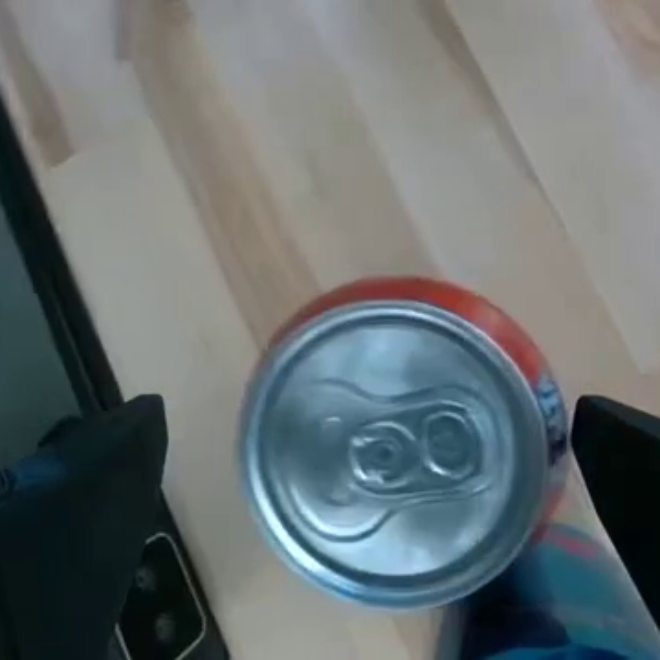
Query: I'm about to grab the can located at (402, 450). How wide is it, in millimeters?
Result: Roughly 56 mm.
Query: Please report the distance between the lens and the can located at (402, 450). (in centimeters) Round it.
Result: It's about 10 cm away.
